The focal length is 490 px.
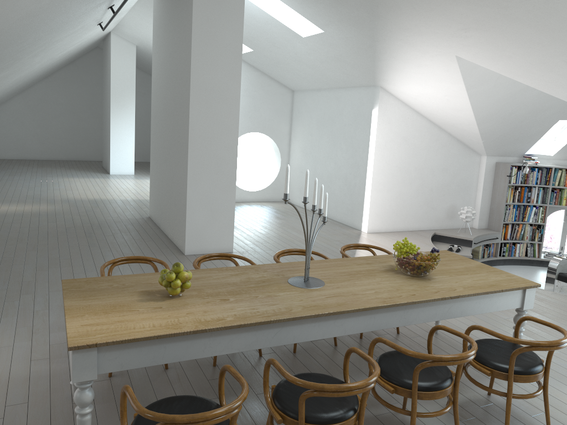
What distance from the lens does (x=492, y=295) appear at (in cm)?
362

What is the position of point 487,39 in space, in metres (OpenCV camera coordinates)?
(2.27, -1.76, 5.47)

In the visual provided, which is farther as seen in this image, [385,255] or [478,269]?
[385,255]

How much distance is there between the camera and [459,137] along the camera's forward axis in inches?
367

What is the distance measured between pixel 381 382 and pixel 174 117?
541cm

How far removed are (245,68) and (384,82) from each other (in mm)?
3777

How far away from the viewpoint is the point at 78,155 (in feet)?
59.2

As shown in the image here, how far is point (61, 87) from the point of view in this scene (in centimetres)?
1743

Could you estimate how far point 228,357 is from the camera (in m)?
3.99

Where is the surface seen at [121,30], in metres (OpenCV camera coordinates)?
(-4.39, -4.55, 13.32)

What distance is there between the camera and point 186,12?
658cm

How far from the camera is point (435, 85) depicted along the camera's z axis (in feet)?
24.2

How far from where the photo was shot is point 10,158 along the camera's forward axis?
17119mm

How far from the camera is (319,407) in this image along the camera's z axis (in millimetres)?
2506

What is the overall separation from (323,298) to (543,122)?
723 centimetres

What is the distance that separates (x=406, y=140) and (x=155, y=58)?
4661 millimetres

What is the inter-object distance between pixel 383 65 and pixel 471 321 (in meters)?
4.15

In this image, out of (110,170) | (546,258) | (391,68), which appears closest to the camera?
(391,68)

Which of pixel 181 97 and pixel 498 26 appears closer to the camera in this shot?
pixel 498 26

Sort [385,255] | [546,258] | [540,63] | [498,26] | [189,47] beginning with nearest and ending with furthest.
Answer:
[385,255] < [498,26] < [540,63] < [189,47] < [546,258]

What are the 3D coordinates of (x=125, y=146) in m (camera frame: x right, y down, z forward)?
(-4.75, -1.55, 14.79)

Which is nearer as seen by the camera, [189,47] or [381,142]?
[189,47]

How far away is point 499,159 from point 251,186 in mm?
6784
